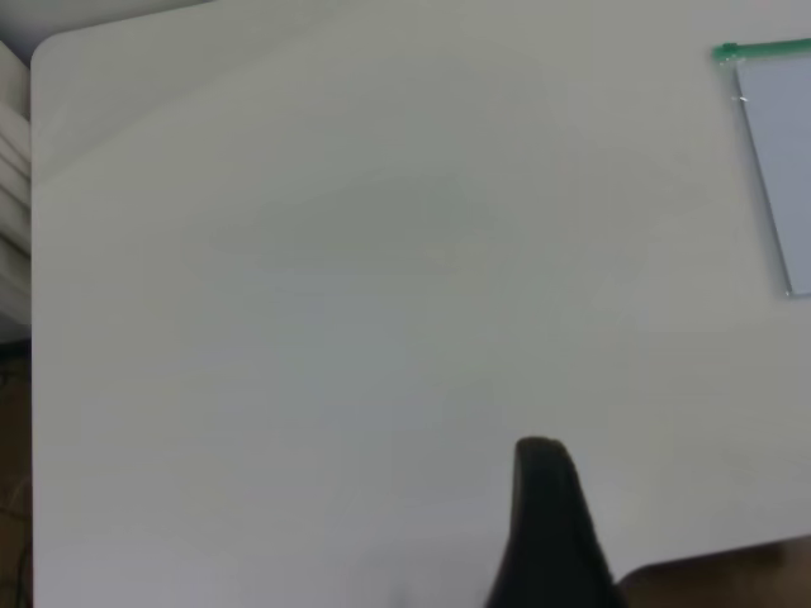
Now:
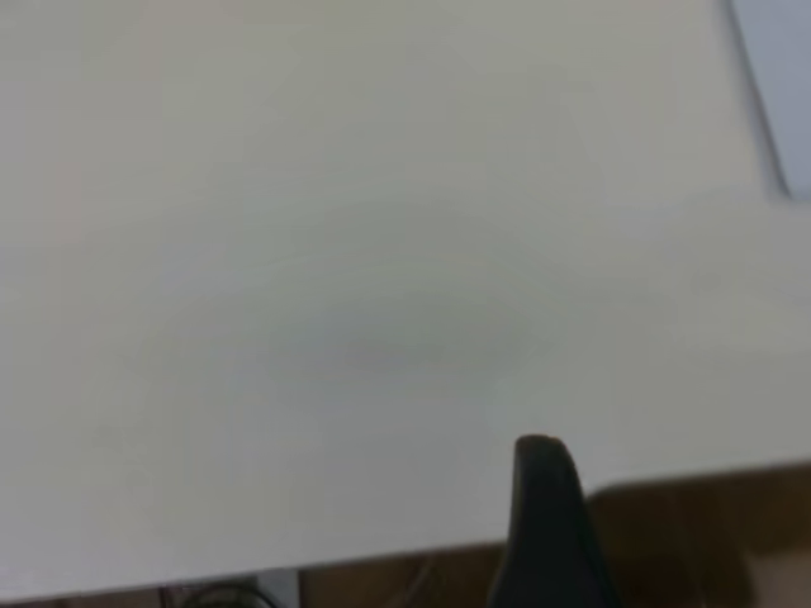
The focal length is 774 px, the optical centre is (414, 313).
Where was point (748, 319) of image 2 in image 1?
[760, 415]
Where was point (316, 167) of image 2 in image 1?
[375, 294]
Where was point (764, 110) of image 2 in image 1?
[770, 210]
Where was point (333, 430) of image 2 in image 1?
[414, 536]
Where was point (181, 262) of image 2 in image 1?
[272, 393]
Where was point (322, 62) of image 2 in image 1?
[370, 190]
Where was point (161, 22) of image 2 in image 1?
[225, 161]
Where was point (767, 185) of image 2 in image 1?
[774, 285]
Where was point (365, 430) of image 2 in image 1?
[441, 535]
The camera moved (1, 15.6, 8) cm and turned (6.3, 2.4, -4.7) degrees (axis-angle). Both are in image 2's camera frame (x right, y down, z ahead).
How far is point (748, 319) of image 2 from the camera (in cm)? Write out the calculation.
In image 1: (760, 415)
Lens distortion: small
Corrected for the turn = (760, 415) rotated by (-6.3, -2.4, 4.7) degrees = (716, 528)
Shift in y = 528 - 319 = 209 px
Pixels from centre = 528 - 313 = 215 px
Depth = (focal length * move down - pixels from centre * move ahead) / shift = (774 * 15.6 - 215 * 8) / 209 = (12074.4 - 1720) / 209 = 10354.4 / 209 = 49.5 cm
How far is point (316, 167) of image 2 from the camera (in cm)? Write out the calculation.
In image 1: (375, 294)
Lens distortion: small
Corrected for the turn = (375, 294) rotated by (-6.3, -2.4, 4.7) degrees = (340, 375)
Shift in y = 375 - 167 = 208 px
Pixels from centre = 375 - 313 = 62 px
Depth = (focal length * move down - pixels from centre * move ahead) / shift = (774 * 15.6 - 62 * 8) / 208 = (12074.4 - 496) / 208 = 11578.4 / 208 = 55.7 cm
